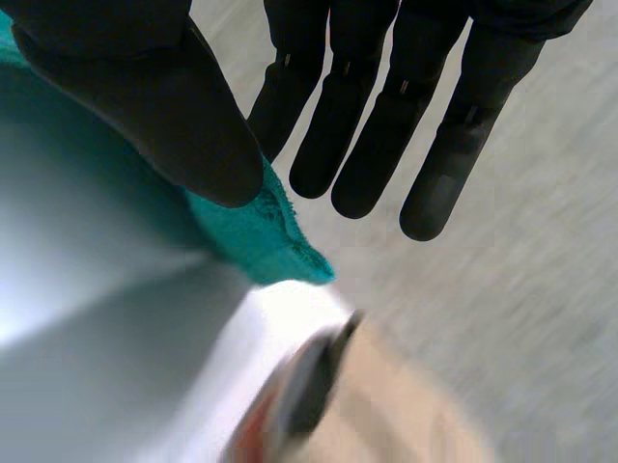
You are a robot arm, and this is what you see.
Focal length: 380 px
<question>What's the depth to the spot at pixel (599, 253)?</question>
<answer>Approx. 20.4 in</answer>
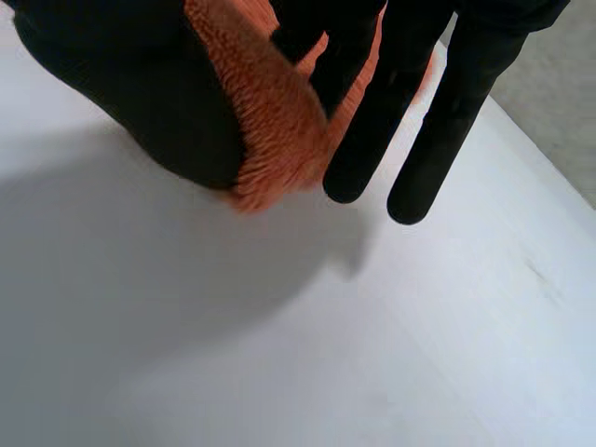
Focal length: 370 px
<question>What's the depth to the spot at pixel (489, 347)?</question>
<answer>Approx. 7.0 in</answer>
